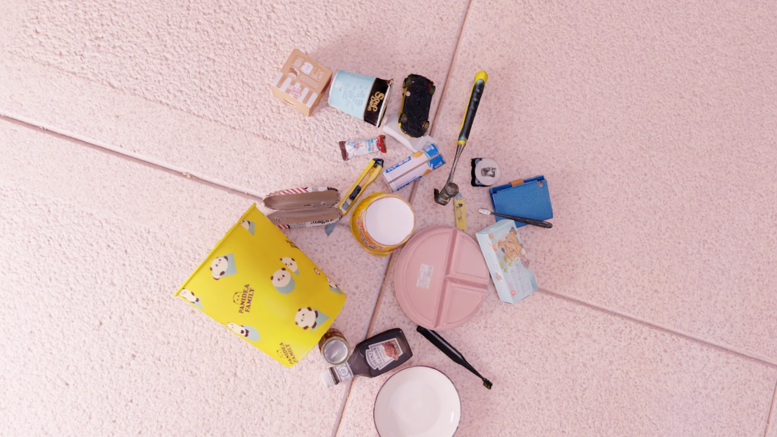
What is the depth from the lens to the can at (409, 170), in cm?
120.5
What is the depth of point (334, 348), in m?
1.090
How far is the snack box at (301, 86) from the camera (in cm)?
117.7
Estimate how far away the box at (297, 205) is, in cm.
116.3
